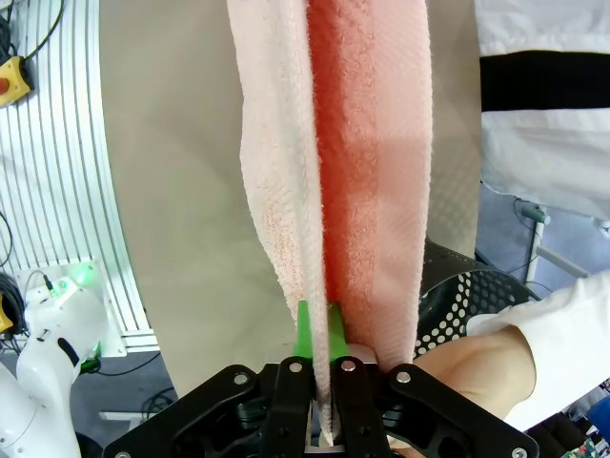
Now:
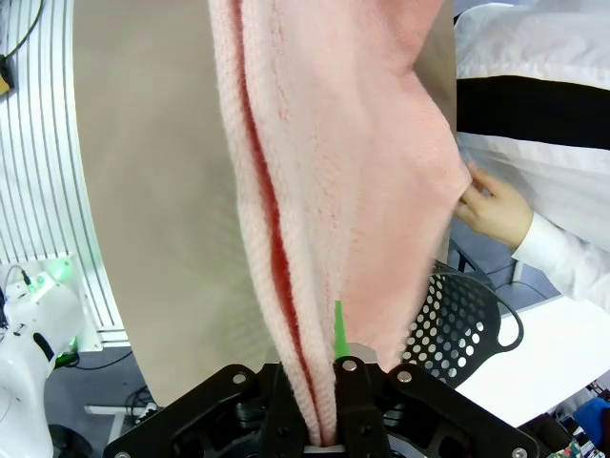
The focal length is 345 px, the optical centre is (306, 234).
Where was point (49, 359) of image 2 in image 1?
[74, 364]
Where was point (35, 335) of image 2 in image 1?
[60, 340]
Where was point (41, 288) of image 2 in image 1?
[64, 293]
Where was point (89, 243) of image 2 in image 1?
[114, 247]
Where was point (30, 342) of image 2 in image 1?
[54, 347]
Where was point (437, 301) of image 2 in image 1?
[465, 299]
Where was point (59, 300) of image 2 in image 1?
[83, 304]
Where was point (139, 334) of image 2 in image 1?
[167, 336]
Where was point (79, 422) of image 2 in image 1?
[93, 428]
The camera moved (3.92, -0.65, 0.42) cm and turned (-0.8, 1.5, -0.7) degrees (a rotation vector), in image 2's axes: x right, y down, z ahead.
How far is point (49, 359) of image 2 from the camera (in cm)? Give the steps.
In image 1: (74, 364)
Lens distortion: too large to triangulate
Estimated depth: about 47.0 cm
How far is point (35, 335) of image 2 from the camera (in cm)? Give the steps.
In image 1: (60, 340)
Lens distortion: too large to triangulate
Estimated depth: about 46.0 cm
